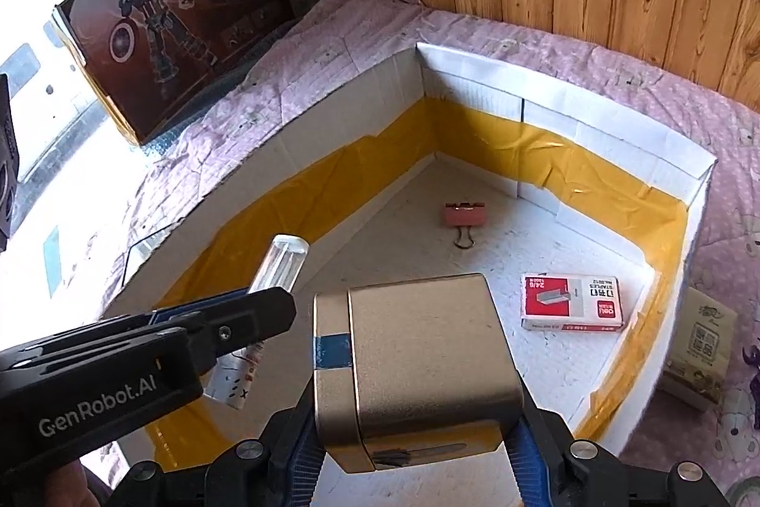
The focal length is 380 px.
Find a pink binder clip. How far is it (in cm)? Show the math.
Position in the image: (462, 216)
Opposite edges: (463, 202), (466, 248)
Apparent span = √((466 − 463)² + (248 − 202)²) = 46 px
Actual span ≈ 3.6 cm
Distance = focal length × actual span ÷ apparent span = 380 × 3.6 ÷ 46 = 29.7 cm
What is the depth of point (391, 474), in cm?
20.9
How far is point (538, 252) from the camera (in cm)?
27.2
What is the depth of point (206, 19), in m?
0.490
